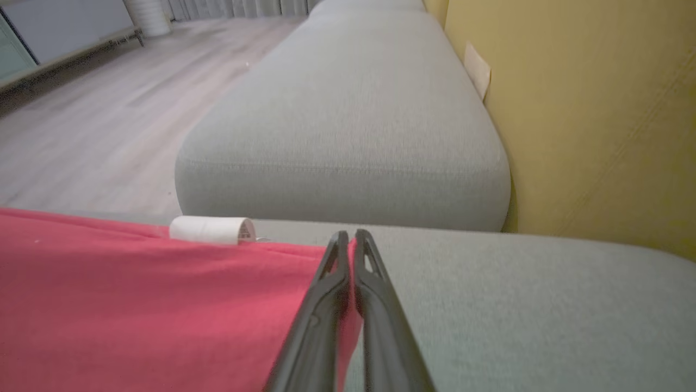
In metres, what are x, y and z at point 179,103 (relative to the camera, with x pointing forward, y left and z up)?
(1.385, 0.885, 0.598)

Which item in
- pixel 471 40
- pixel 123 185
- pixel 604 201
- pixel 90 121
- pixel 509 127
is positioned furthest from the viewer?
pixel 90 121

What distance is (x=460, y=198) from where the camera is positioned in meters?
0.390

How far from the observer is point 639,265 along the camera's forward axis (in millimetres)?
238

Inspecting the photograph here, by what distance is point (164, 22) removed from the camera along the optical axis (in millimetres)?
2520

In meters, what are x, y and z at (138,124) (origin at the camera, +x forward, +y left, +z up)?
(1.242, 0.996, 0.440)

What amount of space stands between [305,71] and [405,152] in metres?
0.337

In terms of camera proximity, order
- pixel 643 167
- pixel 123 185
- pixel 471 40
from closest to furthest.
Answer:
1. pixel 643 167
2. pixel 471 40
3. pixel 123 185

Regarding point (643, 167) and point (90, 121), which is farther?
point (90, 121)

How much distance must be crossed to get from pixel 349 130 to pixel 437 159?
14.1 centimetres

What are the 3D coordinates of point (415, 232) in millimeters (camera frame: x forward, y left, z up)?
(280, -70, -15)

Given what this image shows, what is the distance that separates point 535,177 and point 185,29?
3.548 metres

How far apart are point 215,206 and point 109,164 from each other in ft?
3.132

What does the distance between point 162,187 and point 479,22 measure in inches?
42.25

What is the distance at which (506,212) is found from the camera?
41.9 cm

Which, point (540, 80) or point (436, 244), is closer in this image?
point (436, 244)

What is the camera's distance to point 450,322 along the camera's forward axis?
0.619ft

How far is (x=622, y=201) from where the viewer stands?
29.2cm

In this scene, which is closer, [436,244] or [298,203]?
[436,244]

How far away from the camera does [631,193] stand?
0.282m

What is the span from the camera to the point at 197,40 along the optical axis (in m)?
2.342

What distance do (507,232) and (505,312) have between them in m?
0.289

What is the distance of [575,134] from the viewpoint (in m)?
0.309
